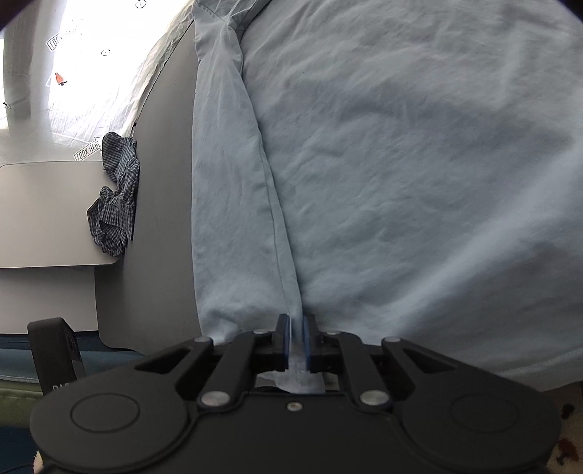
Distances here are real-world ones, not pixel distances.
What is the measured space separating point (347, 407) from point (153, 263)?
1.546ft

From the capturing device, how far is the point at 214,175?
0.810 feet

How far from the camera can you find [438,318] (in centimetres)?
11.1

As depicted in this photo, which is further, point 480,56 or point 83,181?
point 83,181

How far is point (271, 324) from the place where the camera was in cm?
16.8

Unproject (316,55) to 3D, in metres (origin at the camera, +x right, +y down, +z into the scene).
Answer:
(0.015, -0.149, 0.165)

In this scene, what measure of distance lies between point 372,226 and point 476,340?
0.260ft

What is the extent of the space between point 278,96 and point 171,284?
300 millimetres

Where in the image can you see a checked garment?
[117, 193]

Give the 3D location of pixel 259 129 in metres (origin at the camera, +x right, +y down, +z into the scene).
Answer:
(-0.032, -0.104, 0.211)

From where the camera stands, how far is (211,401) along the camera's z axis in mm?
54

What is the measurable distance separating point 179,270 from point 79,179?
74.0cm

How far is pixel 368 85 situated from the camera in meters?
0.136

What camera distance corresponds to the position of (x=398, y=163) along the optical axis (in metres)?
0.126

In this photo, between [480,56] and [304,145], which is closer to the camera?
[480,56]

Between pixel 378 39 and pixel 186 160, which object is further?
pixel 186 160

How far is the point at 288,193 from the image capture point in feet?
0.607

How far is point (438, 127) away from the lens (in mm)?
109
